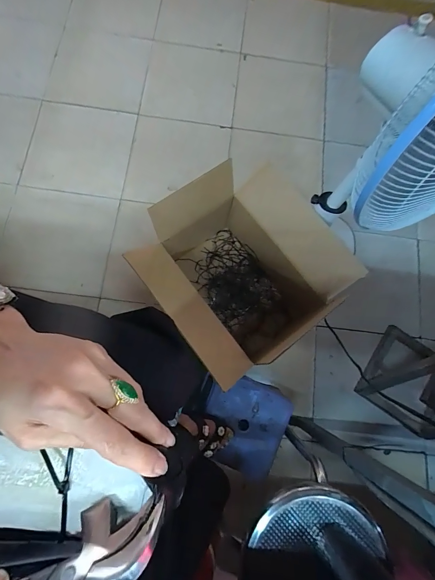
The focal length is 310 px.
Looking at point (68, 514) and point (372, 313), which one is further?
point (372, 313)

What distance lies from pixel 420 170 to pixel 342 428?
933mm

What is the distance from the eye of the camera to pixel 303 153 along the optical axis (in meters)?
1.34

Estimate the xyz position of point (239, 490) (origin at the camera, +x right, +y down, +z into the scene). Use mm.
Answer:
(72, 669, 1033)

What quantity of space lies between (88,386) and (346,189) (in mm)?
804

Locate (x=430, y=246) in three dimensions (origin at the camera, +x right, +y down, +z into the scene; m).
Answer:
(0.845, -0.175, 1.231)

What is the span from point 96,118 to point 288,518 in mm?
1494

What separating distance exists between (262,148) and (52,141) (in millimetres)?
878

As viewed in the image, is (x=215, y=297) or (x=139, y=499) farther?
(x=215, y=297)

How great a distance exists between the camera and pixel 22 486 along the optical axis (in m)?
0.20

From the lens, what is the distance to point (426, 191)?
0.45 metres

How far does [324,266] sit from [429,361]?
388 mm

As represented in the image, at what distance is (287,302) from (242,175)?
0.63 meters

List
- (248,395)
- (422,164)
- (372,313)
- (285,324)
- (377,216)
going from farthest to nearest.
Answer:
(372,313) → (285,324) → (248,395) → (377,216) → (422,164)

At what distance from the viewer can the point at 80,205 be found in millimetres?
1215

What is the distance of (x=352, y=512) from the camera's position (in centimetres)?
58.3

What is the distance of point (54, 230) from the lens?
3.980 feet

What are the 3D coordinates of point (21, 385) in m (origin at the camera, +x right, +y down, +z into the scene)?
(-0.107, 0.053, 0.169)

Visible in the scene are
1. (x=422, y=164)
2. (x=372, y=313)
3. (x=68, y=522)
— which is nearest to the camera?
(x=68, y=522)

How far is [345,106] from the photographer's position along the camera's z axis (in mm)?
1192

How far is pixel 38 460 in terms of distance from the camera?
202 millimetres

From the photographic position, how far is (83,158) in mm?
1284

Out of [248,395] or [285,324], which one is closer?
[248,395]
